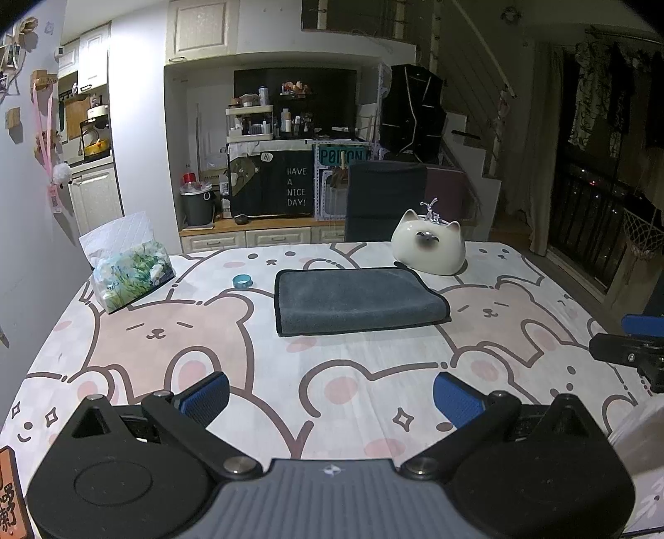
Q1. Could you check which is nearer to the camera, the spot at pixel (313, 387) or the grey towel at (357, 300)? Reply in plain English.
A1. Comparing the spot at pixel (313, 387) with the grey towel at (357, 300), the nearer to the camera is the spot at pixel (313, 387).

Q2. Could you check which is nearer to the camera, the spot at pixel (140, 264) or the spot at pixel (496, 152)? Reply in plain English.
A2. Comparing the spot at pixel (140, 264) with the spot at pixel (496, 152), the nearer to the camera is the spot at pixel (140, 264).

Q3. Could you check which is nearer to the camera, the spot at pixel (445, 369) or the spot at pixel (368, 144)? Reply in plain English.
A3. Comparing the spot at pixel (445, 369) with the spot at pixel (368, 144), the nearer to the camera is the spot at pixel (445, 369).

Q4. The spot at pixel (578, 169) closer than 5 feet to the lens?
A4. nope

